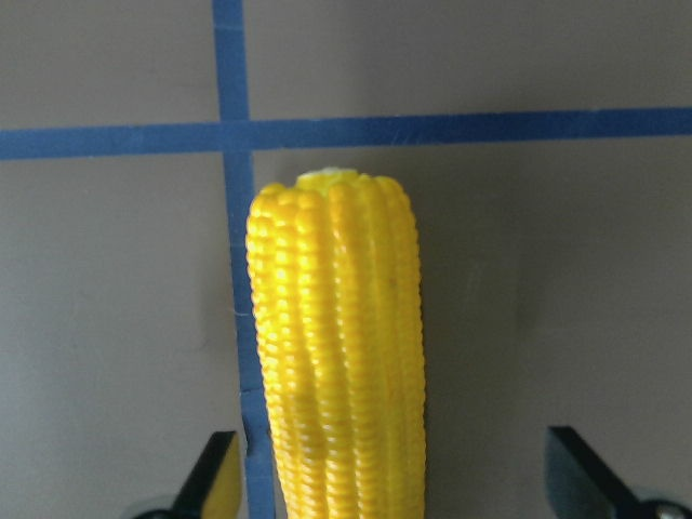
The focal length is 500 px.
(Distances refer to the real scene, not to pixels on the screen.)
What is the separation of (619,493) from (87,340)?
170 mm

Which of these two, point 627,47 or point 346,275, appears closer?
point 346,275

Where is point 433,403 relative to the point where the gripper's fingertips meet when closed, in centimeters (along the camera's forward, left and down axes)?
(2.8, -1.9, -0.4)

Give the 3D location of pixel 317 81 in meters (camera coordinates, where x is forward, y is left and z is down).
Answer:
(0.167, 0.011, -0.059)

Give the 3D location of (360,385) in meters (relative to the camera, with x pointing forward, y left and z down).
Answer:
(0.140, -0.003, 0.036)

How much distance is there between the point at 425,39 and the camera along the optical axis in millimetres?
166

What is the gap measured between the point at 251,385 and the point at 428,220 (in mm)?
89

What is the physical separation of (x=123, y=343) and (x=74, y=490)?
0.06 m

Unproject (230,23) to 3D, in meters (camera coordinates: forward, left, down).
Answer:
(0.162, 0.039, -0.076)

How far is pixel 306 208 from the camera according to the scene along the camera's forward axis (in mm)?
134

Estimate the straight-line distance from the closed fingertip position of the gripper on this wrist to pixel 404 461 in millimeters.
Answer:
10

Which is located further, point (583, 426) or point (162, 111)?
point (583, 426)

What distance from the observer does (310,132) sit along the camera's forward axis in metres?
0.17

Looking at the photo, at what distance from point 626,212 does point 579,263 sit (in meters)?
0.02

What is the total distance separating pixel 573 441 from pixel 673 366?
8.6 centimetres

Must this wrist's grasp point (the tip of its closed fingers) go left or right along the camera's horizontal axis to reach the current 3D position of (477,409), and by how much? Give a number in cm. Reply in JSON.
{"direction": "right", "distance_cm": 3.6}

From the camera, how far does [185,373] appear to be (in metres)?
0.18

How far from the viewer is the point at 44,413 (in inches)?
7.21

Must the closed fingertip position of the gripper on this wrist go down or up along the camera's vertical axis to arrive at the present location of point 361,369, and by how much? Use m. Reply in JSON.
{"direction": "up", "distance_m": 0.028}

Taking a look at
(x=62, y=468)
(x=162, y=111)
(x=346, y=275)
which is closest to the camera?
(x=346, y=275)

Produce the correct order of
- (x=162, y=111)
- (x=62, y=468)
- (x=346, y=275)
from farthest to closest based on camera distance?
(x=62, y=468), (x=162, y=111), (x=346, y=275)

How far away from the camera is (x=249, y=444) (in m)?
0.19

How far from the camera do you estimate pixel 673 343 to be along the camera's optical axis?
18.9 cm

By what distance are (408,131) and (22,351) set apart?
15.8cm

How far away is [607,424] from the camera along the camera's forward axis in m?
0.19

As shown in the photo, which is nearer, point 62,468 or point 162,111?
point 162,111

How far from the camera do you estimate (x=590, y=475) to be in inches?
4.61
